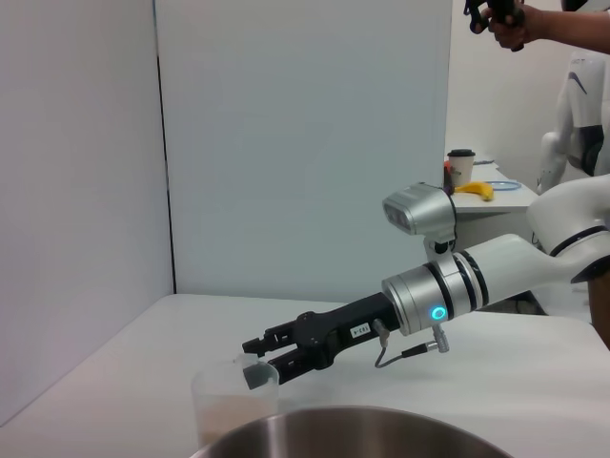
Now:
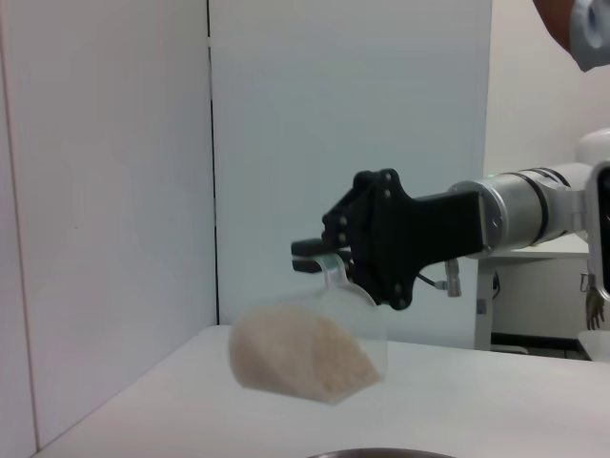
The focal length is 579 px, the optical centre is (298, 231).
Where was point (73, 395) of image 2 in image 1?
[19, 378]
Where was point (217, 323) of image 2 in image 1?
[174, 292]
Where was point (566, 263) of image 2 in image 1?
[518, 217]
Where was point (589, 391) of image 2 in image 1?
[552, 348]
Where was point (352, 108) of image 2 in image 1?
[309, 61]
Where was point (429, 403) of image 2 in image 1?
[395, 367]
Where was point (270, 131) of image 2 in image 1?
[222, 87]
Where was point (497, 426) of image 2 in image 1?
[463, 388]
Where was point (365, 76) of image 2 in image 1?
[322, 27]
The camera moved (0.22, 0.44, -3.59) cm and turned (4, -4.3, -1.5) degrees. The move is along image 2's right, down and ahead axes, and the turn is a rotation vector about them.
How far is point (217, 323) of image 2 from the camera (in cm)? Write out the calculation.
Match in image 1: (174, 292)
Lens distortion: small
With the camera's turn undone = (174, 292) rotated by (-4, 4.3, 1.5) degrees = (216, 329)
Shift in y = 329 - 323 = 6 px, too small to triangulate
Depth ≈ 96.6 cm
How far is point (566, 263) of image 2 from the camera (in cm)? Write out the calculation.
Match in image 1: (518, 217)
Lens distortion: small
With the camera's turn undone = (518, 217) rotated by (-4, 4.3, 1.5) degrees = (569, 264)
Shift in x = 569 - 566 = 3 px, too small to triangulate
Depth ≈ 265.0 cm
